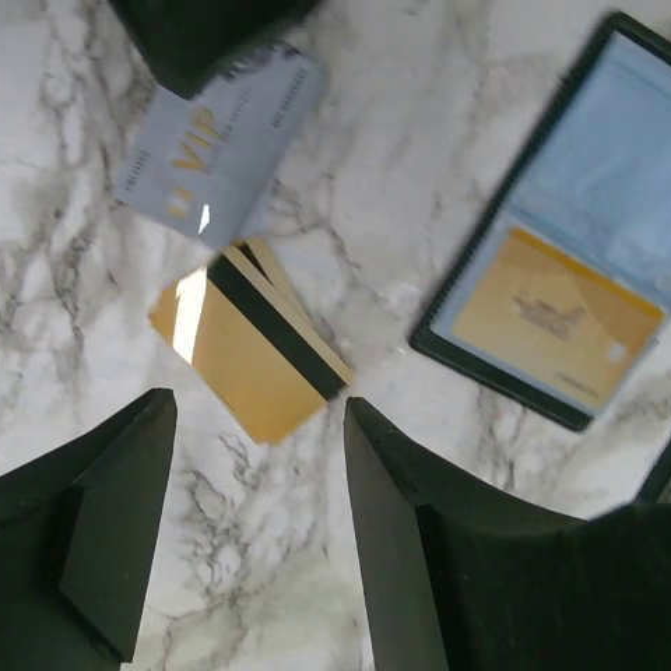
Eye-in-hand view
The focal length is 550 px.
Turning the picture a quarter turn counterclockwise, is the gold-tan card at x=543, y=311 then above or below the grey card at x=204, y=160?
Above.

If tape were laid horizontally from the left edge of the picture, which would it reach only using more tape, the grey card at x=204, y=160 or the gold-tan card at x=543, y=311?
The gold-tan card.

